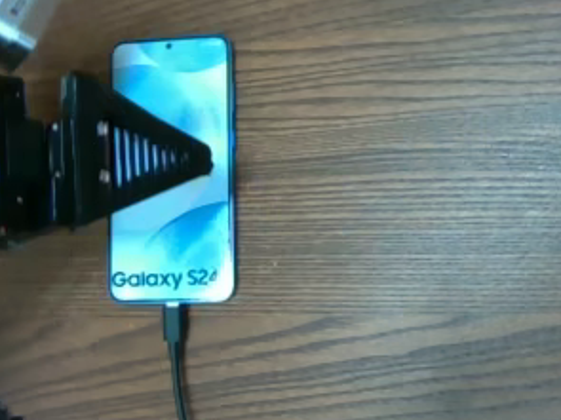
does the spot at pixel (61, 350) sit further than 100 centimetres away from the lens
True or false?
False
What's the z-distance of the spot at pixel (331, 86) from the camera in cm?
35.4 centimetres
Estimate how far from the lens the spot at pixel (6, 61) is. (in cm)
31.5 centimetres
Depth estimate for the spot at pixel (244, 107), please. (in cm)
37.3 centimetres
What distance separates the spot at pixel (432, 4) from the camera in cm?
33.7 centimetres
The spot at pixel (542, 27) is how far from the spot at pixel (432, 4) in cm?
6.1 centimetres
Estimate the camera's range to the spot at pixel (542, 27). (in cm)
31.5 centimetres
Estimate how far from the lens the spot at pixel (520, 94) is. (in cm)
31.7 centimetres
